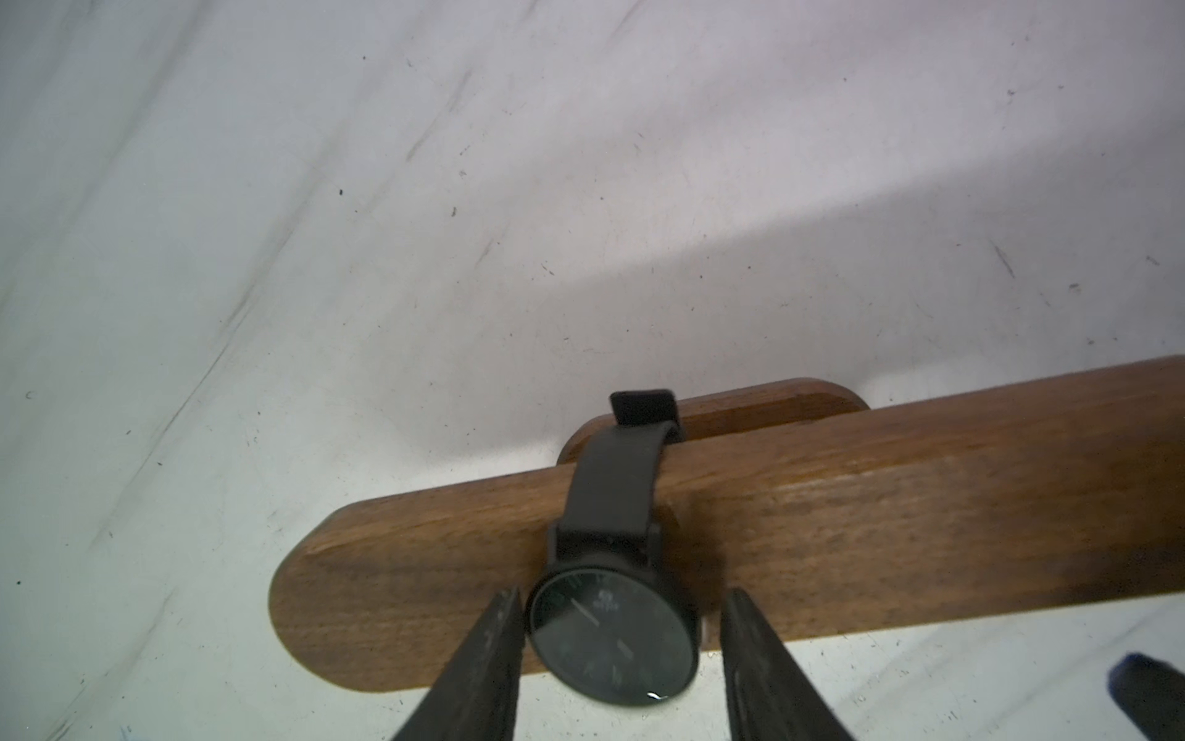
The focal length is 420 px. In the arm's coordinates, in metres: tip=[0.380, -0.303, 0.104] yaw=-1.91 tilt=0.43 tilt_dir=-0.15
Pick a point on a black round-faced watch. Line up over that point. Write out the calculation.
Black round-faced watch: pixel (611, 611)
Where the gripper would land: (613, 607)
Error right in the picture ~ 0.001 m
Error up in the picture ~ 0.003 m
Picture right, in the arm's axes = (cos(yaw), sin(yaw)) = (cos(-1.91), sin(-1.91)) = (-0.333, -0.943)
Picture up, in the arm's axes = (-sin(yaw), cos(yaw)) = (0.943, -0.333)
Move = error right * picture right + error up * picture up = 0.001 * (-0.333, -0.943) + 0.003 * (0.943, -0.333) = (0.002, -0.002) m
New position = tip + move = (0.380, -0.303) + (0.002, -0.002) = (0.382, -0.305) m
Distance to move = sqrt(0.002**2 + (-0.002)**2) = 0.003 m
Lined up before the move (within 0.02 m)? 0.003 < 0.02, so yes
